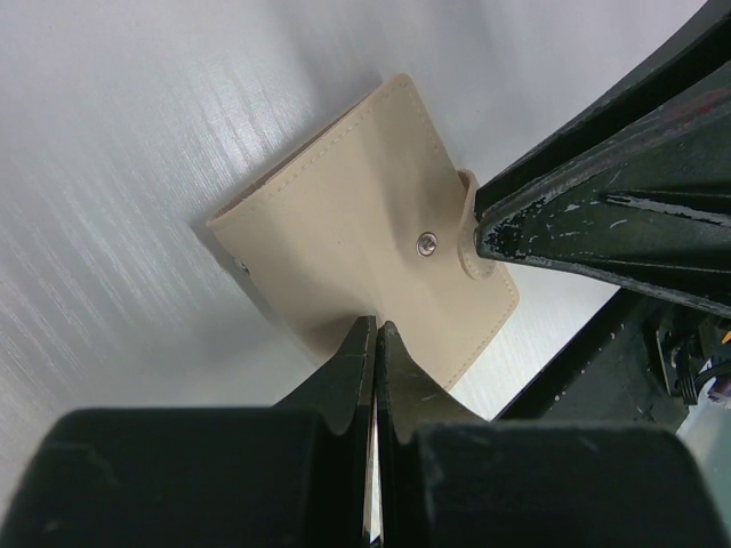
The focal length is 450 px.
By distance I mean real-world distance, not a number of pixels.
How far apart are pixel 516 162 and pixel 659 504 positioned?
121mm

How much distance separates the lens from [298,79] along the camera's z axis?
0.138 meters

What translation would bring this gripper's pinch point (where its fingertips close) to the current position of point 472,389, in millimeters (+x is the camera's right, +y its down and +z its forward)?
(44, 33, 51)

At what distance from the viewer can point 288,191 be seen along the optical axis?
124mm

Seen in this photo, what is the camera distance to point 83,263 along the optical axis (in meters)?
0.114

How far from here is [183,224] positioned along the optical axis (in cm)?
12.6

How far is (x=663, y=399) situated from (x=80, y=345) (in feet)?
1.082

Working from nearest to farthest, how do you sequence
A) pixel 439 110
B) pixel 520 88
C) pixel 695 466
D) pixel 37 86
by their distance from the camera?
pixel 695 466 → pixel 37 86 → pixel 439 110 → pixel 520 88

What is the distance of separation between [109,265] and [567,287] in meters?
0.203

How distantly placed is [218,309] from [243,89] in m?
0.066

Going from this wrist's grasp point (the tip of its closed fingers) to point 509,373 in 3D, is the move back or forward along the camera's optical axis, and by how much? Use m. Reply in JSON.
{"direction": "forward", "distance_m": 0.064}

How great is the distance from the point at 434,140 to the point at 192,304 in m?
0.093

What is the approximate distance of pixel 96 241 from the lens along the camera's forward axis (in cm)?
11.5

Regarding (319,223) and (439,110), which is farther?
(439,110)

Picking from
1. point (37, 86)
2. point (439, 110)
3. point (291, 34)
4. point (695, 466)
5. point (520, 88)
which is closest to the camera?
point (695, 466)

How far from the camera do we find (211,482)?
31 mm

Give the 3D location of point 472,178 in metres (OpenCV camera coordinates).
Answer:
(0.037, -0.035, 0.162)

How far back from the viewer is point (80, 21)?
0.107 meters

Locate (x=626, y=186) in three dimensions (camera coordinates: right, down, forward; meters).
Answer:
(0.063, -0.022, 0.109)

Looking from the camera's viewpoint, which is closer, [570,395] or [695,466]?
[695,466]

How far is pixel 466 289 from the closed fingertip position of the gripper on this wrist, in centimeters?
4.4

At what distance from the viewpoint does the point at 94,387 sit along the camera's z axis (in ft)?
0.391

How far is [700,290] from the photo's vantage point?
114 millimetres

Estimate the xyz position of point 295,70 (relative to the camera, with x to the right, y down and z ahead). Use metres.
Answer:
(-0.024, -0.063, 0.137)

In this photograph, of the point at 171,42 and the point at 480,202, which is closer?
the point at 171,42

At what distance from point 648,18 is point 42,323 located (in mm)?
301

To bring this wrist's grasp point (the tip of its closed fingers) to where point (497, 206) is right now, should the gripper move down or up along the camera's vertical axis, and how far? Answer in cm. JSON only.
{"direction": "up", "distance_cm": 3.9}
